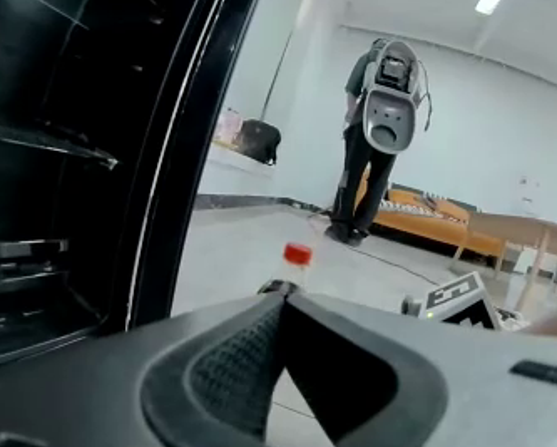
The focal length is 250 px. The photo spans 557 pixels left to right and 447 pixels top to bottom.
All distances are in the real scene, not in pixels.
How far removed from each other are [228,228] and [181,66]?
118.6 cm

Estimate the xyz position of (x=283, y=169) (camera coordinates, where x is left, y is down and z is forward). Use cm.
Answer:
(-5.4, -58.2, 270.0)

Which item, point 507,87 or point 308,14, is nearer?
point 308,14

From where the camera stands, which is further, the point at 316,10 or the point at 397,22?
the point at 397,22

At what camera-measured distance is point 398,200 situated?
2.760 meters

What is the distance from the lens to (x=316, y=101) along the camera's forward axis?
3104 mm

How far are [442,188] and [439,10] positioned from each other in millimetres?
2338

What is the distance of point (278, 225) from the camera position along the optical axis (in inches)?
73.20

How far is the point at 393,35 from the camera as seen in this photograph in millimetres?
2723

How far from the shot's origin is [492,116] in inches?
101.36

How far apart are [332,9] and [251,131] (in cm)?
215.9

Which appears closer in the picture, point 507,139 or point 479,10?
point 479,10

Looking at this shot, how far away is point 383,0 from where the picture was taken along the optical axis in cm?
232.6

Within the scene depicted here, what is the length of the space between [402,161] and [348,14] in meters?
2.313

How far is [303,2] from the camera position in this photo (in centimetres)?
207.4

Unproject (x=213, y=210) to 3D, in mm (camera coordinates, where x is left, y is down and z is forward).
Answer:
(432, -82, 1647)

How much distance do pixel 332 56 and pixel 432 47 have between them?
4.876ft

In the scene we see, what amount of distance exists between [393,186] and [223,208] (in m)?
2.281

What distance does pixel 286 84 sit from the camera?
2250mm

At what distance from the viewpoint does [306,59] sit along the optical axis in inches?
86.76

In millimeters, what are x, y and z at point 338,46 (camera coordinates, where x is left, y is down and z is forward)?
(-870, -2506, 2967)
